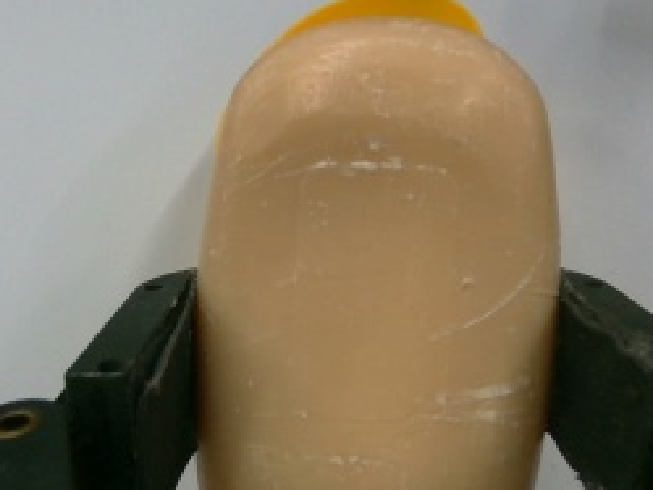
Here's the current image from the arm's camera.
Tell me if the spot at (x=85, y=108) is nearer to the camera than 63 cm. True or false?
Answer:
True.
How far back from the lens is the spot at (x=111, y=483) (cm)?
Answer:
About 6.8 cm.
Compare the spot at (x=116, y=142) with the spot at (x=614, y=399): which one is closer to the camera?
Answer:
The spot at (x=614, y=399).
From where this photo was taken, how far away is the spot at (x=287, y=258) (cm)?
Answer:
About 8.3 cm.
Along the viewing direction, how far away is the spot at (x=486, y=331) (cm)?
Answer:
About 8.2 cm.
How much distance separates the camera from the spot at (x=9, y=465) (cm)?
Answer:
About 5.8 cm.
